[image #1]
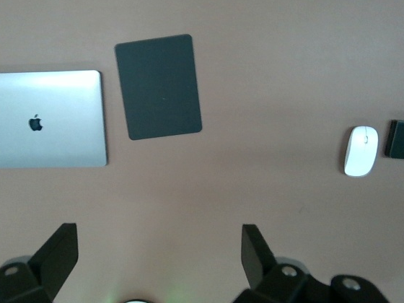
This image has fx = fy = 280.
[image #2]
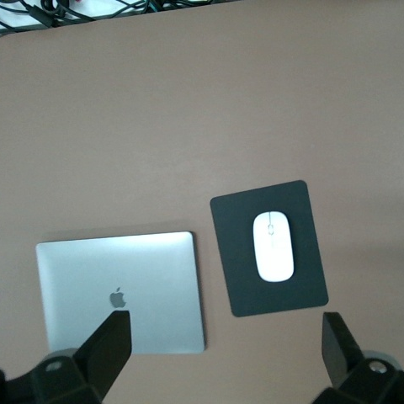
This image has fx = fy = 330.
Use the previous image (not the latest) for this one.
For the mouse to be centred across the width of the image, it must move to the left.
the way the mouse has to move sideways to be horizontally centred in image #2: left.
